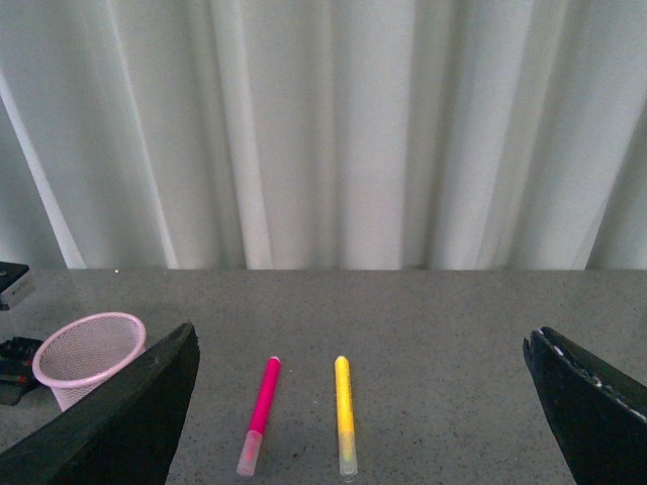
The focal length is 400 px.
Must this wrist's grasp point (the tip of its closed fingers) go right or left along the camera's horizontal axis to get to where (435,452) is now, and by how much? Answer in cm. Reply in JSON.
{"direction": "right", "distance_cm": 9.5}

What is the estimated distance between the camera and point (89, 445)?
6.2 centimetres

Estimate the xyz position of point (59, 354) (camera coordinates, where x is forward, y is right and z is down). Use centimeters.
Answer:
(37.1, -24.6, 9.9)

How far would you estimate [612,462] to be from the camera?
73 millimetres

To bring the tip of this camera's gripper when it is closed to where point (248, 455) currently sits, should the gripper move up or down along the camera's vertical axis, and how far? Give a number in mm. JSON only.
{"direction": "down", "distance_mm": 163}

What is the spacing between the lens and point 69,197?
0.600 metres

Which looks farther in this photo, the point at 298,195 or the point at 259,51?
the point at 298,195

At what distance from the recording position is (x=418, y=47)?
0.495m

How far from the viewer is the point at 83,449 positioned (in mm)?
61

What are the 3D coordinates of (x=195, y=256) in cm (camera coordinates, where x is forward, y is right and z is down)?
(66.2, -21.1, 1.4)

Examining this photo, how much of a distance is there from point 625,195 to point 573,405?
0.684m

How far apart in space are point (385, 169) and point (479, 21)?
0.212 m

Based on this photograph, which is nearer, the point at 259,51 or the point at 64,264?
the point at 259,51

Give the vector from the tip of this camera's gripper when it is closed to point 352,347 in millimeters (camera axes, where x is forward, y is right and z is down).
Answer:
(395, 27, 100)

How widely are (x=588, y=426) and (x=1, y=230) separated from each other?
820 millimetres

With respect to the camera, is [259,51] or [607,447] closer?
[607,447]

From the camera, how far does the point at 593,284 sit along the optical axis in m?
0.605

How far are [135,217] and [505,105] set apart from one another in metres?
0.584

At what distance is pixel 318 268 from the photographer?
2.293 ft

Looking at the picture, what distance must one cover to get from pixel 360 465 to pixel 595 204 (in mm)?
505

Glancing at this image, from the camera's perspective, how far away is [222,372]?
461 millimetres

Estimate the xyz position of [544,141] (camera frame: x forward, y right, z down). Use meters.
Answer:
(0.581, 0.320, -0.154)

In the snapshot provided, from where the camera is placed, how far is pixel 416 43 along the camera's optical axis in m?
0.487

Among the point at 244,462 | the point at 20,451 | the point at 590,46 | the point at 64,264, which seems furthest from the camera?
the point at 64,264

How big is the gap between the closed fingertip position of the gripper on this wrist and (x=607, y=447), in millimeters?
54

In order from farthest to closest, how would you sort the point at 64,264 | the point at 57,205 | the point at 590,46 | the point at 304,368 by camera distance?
1. the point at 64,264
2. the point at 57,205
3. the point at 590,46
4. the point at 304,368

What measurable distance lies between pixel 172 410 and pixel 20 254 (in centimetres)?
77.3
